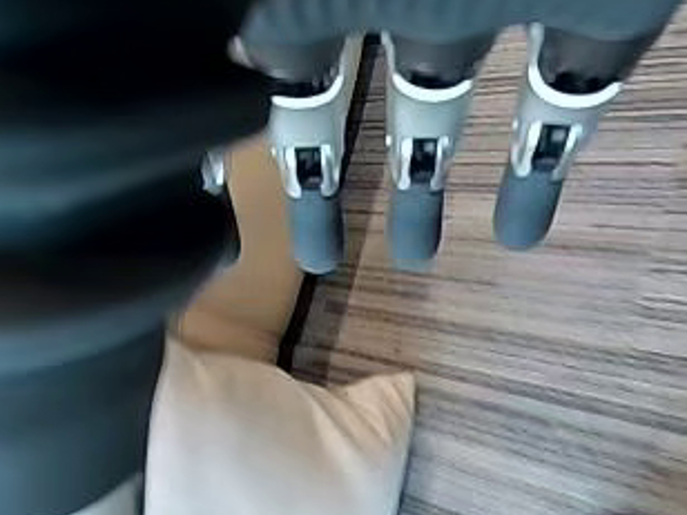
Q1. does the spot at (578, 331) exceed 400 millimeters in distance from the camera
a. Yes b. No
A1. a. Yes

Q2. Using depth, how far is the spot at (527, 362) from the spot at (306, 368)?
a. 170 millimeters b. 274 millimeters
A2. b. 274 millimeters

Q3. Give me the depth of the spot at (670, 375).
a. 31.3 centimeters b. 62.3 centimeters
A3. b. 62.3 centimeters

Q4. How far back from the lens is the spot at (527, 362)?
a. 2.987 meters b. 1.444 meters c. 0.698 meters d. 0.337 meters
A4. c. 0.698 meters

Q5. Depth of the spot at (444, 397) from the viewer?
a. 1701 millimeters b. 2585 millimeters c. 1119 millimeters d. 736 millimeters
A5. d. 736 millimeters

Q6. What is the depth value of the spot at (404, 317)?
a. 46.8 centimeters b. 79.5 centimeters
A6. b. 79.5 centimeters

